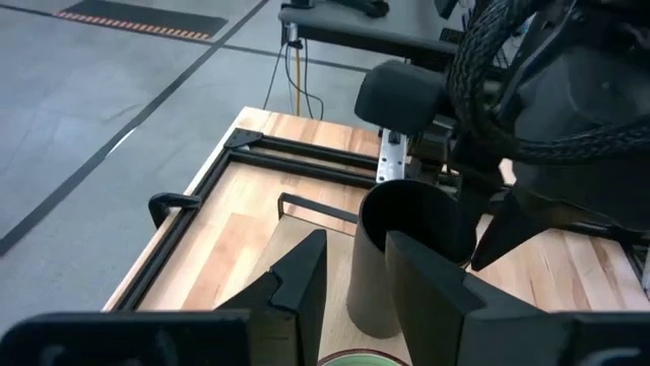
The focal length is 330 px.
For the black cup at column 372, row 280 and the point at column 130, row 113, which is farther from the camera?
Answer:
The point at column 130, row 113
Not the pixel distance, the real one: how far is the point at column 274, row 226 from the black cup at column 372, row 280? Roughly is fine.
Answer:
35 cm
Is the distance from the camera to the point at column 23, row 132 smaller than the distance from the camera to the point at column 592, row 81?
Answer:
Nope
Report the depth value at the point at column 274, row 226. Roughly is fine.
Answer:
54 cm
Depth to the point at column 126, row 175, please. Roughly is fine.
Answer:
174 cm
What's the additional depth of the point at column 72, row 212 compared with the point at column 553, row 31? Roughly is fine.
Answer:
141 cm
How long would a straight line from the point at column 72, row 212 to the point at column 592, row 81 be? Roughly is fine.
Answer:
195 cm
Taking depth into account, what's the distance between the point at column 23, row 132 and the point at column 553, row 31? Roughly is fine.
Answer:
261 cm
